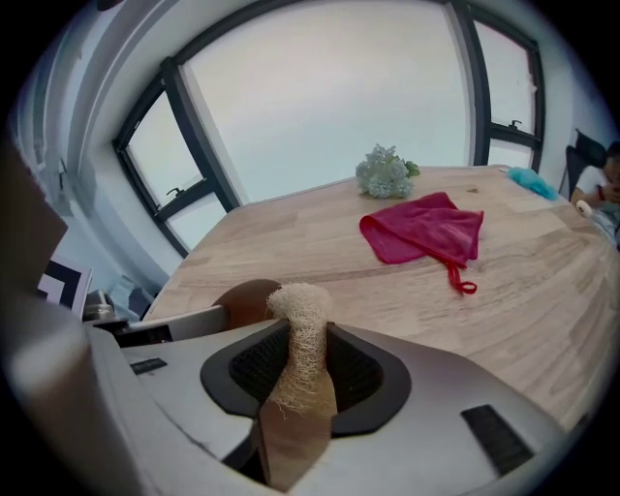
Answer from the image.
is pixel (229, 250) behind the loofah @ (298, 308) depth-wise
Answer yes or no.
yes

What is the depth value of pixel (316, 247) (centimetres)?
The depth is 23.8 cm.

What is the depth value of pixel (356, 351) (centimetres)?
Around 6.8 cm.

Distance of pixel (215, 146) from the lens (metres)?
Pixel (215, 146) sits about 0.687 m away.

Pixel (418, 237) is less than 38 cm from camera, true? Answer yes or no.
yes

